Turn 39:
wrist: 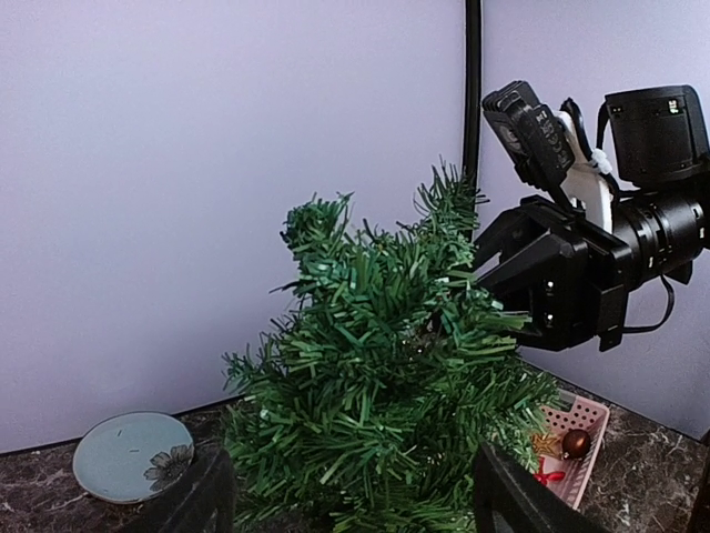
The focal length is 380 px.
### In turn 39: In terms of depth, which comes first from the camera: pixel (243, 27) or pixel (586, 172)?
The closer one is pixel (586, 172).

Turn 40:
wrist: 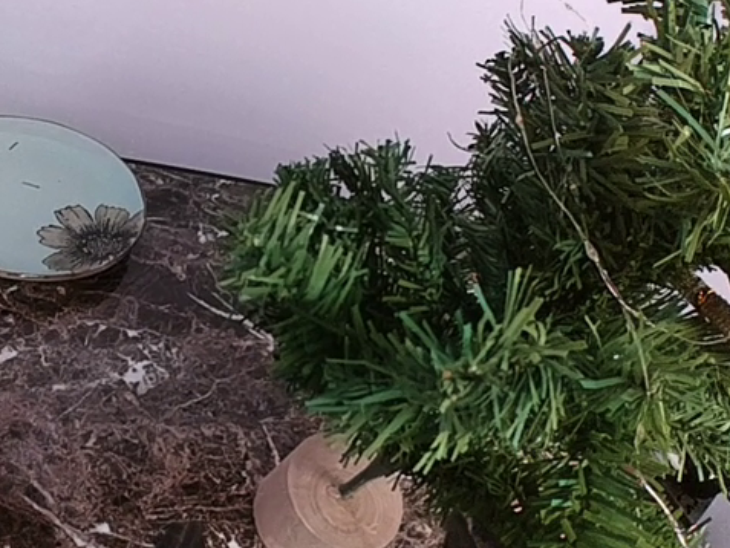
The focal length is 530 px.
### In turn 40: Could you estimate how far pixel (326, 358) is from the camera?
I'd say 159 millimeters.

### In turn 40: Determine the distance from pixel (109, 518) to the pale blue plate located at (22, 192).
About 264 millimeters.

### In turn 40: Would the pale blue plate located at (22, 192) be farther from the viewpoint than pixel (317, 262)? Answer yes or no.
yes

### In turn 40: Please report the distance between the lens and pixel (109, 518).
Approximately 243 millimeters.

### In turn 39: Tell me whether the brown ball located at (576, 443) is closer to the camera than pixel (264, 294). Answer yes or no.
yes

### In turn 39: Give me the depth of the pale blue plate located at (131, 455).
Roughly 465 millimeters.

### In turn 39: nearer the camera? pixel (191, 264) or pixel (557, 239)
That's pixel (557, 239).

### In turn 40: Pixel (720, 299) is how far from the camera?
Roughly 176 millimeters.

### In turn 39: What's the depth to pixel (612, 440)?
Roughly 503 millimeters.

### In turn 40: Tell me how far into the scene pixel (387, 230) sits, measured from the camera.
The camera is 194 millimeters from pixel (387, 230).

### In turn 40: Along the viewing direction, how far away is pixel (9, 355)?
Pixel (9, 355) sits about 270 millimeters away.

